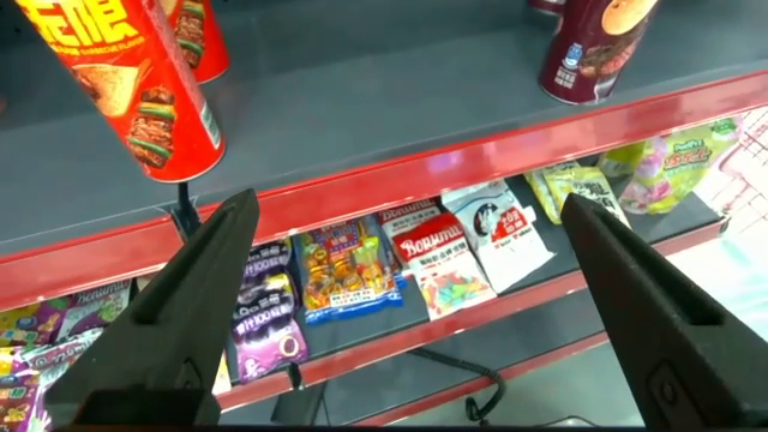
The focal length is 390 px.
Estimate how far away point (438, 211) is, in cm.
74.5
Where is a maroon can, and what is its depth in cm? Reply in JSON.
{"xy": [601, 29], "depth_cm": 30.2}
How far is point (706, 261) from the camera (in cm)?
130.3
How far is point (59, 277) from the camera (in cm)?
28.5
